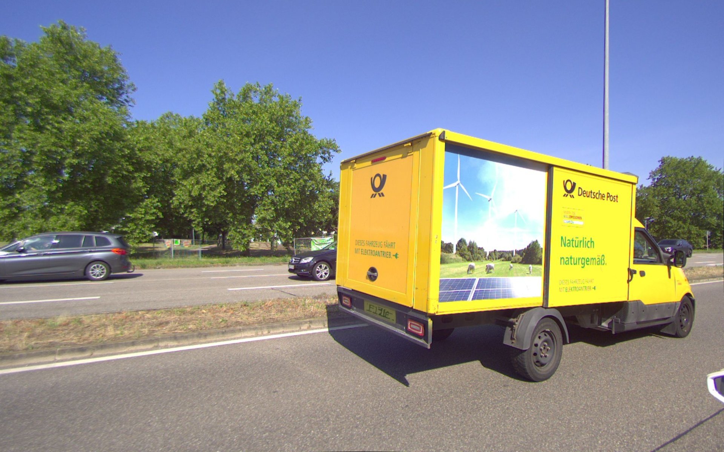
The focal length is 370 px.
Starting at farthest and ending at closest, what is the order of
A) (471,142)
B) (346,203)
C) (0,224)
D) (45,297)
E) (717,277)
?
(0,224) > (717,277) > (45,297) > (471,142) > (346,203)

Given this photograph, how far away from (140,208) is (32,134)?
7232 millimetres

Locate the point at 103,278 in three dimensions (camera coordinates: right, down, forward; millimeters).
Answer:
(-8536, 1552, 12147)

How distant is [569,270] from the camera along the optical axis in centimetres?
402

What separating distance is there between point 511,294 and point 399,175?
5.33 feet

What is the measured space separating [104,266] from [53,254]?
4.66 feet

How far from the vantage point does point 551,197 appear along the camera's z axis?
151 inches

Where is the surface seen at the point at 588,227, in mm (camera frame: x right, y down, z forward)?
(2514, -15, 4169)

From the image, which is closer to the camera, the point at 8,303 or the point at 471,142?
the point at 471,142

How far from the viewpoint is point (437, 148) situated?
3104 millimetres

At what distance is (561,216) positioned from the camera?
12.9ft

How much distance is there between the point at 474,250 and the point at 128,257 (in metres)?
13.2

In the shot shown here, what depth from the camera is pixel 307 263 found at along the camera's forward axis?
278 centimetres

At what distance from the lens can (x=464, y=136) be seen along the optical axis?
10.3ft

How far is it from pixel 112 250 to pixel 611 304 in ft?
45.8

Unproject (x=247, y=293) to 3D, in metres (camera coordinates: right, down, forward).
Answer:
(-2.64, 1.41, 8.35)

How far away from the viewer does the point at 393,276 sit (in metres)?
2.89

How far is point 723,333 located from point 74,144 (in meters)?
28.4

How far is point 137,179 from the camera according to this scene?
91.1 ft

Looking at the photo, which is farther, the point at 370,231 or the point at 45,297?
the point at 45,297

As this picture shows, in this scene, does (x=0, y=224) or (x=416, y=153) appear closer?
(x=416, y=153)

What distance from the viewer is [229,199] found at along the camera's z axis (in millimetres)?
31755

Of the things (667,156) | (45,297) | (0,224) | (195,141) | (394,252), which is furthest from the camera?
(667,156)
